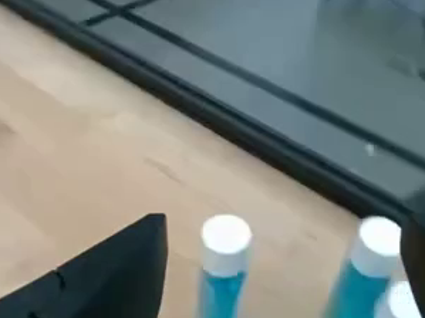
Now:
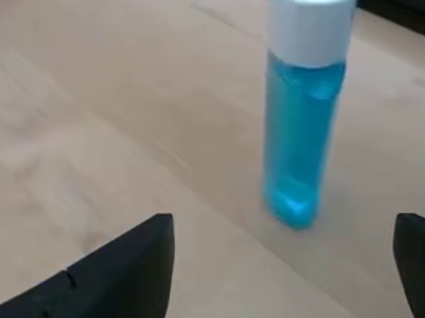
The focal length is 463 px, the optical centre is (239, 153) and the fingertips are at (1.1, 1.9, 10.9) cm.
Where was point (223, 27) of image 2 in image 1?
[168, 180]
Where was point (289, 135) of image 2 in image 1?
[212, 307]
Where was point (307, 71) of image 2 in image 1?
[223, 279]
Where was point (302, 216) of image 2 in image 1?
out of view
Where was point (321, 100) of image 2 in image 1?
[232, 290]
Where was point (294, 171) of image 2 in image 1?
out of view
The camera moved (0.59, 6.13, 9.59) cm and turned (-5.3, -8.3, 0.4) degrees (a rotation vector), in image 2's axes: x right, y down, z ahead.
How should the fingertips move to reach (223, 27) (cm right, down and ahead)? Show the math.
In image 1: (168, 180)
Lens distortion: small
Without the rotation = (168, 180) rotated by (5.3, 8.3, -0.4) degrees = (236, 137)
Shift in y = 137 - 27 = 110 px
Pixels from centre = 137 - 153 = -16 px
Depth = (focal length * move down - pixels from centre * move ahead) / shift = (463 * 6.13 - (-16) * 9.59) / 110 = (2838.19 - (-153.44)) / 110 = 2991.63 / 110 = 27.2 cm
Right of the camera = (x - centre x) * depth / focal length = (223 - 239) * 27.2 / 463 = -0.9 cm
Down from the camera = (y - centre y) * depth / focal length = (27 - 153) * 27.2 / 463 = -7.4 cm
From the fingertips = (right, down, depth) - fingertips = (-0.9, -7.4, 27.2) - (1.1, 1.9, 10.9) = (-2.0, -9.3, 16.3) cm
Is that point where the fingertips would close? no
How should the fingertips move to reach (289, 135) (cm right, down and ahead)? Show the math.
In image 1: (212, 307)
Lens distortion: small
Without the rotation = (212, 307) rotated by (5.3, 8.3, -0.4) degrees = (280, 261)
Shift in y = 261 - 135 = 126 px
Pixels from centre = 261 - 153 = 108 px
Depth = (focal length * move down - pixels from centre * move ahead) / shift = (463 * 6.13 - 108 * 9.59) / 126 = (2838.19 - 1035.72) / 126 = 1802.47 / 126 = 14.3 cm
Right of the camera = (x - centre x) * depth / focal length = (289 - 239) * 14.3 / 463 = 1.5 cm
Down from the camera = (y - centre y) * depth / focal length = (135 - 153) * 14.3 / 463 = -0.6 cm
From the fingertips = (right, down, depth) - fingertips = (1.5, -0.6, 14.3) - (1.1, 1.9, 10.9) = (0.4, -2.5, 3.4) cm
Is that point where the fingertips would close? no
